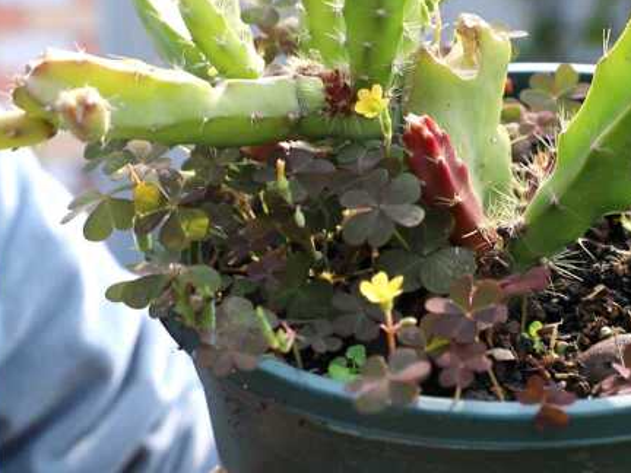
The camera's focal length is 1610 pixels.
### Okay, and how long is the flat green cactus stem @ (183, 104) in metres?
about 0.119 m

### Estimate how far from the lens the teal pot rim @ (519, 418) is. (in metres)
about 0.497 m

